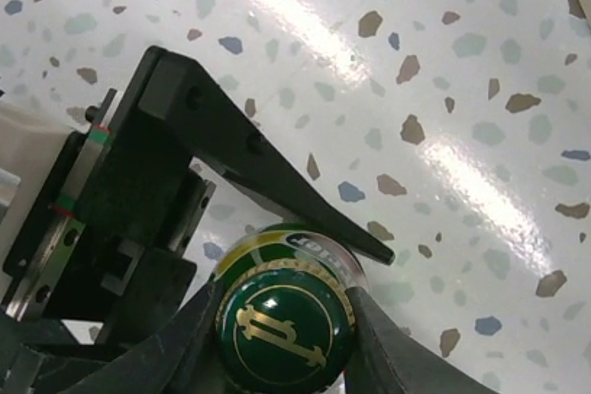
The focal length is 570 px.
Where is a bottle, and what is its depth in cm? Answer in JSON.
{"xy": [284, 322], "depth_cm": 10.9}
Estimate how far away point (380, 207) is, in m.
0.375
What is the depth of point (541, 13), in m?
0.355
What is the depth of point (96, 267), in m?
0.210
